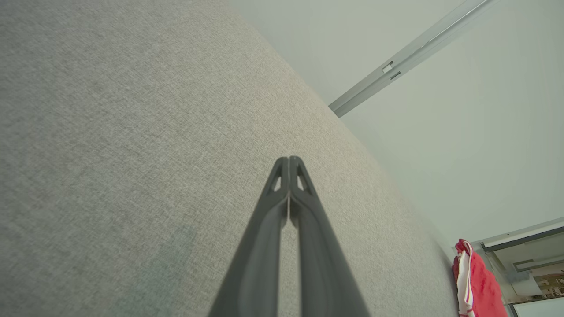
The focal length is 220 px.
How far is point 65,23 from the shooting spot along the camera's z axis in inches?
5.88

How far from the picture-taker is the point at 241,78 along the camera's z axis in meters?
0.26

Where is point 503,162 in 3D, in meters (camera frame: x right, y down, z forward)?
(0.821, 0.046, 0.755)

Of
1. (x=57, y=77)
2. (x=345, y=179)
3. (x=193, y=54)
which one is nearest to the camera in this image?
(x=57, y=77)

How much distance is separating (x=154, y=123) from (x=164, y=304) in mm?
121

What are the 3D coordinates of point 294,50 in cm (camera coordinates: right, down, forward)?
(4.0, -32.7, 69.6)

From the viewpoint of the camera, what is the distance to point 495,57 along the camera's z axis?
1.877 feet

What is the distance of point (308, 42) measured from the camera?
673mm

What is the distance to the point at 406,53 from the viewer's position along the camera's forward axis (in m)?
0.61

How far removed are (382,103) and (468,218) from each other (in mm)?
717

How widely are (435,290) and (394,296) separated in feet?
0.51

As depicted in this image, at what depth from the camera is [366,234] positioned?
27.8 cm

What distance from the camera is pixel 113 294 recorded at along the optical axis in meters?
0.11

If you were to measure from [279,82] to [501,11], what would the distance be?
64.6 centimetres

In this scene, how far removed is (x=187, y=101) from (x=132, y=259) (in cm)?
12.9

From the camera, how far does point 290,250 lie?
18.8 centimetres

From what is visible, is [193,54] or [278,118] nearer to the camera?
[193,54]

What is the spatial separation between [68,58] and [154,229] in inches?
5.23

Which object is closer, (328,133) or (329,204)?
(329,204)

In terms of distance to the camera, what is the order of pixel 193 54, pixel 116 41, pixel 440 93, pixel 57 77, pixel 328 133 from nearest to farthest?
pixel 57 77
pixel 116 41
pixel 193 54
pixel 328 133
pixel 440 93

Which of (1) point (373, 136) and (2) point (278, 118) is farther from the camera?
(1) point (373, 136)

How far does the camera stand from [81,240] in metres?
0.11

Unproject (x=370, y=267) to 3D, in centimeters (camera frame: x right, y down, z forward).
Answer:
(10.5, 14.1, 25.0)
